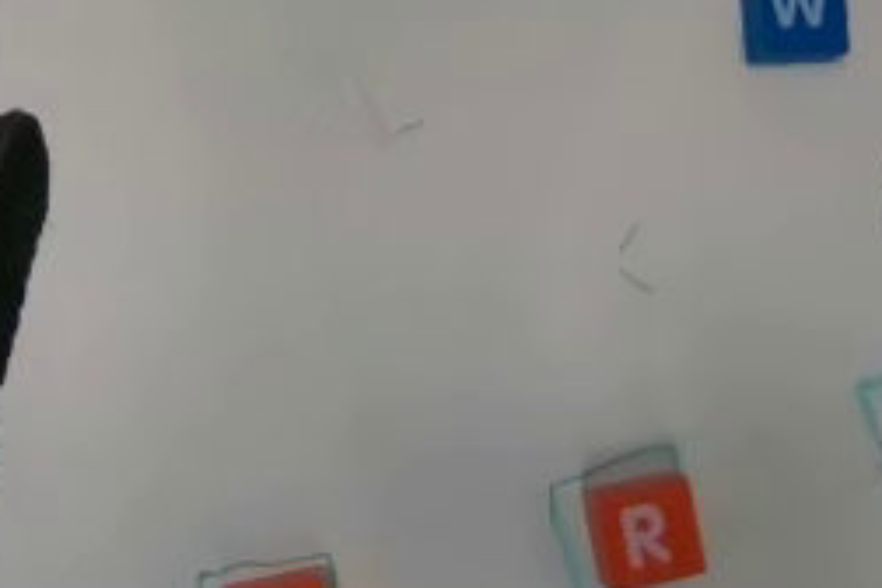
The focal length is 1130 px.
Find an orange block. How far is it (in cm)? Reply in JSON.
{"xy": [649, 547], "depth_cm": 33.4}
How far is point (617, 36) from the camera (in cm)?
37.0
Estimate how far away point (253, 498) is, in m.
0.338
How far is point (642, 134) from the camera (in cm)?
36.6
